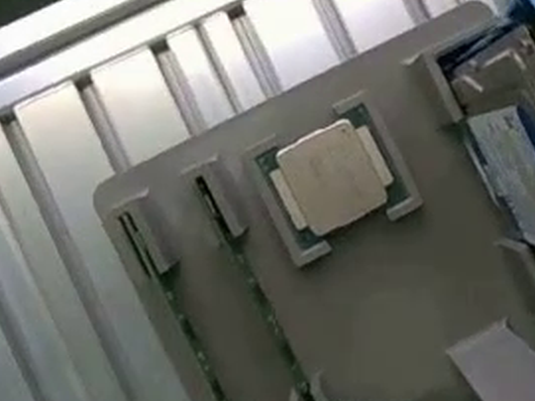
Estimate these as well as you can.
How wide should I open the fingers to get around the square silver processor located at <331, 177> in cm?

4.8

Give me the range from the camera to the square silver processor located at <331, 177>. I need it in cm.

35.1

